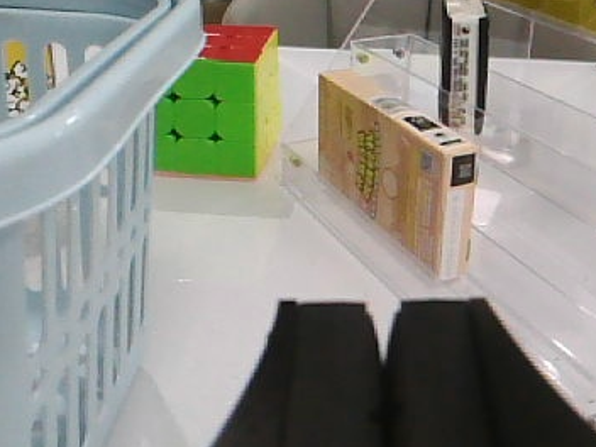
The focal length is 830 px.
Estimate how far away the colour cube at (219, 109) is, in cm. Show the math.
Physical size ≈ 11.5 cm
Opposite edges: (217, 176), (223, 26)
Apparent size = √((223 - 217)² + (176 - 26)²) = 150 px
Depth = focal length · physical size / apparent size = 830 · 11.5 / 150 = 63.6 cm
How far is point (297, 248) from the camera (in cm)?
52.1
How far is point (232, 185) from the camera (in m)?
0.599
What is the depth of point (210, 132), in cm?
59.3
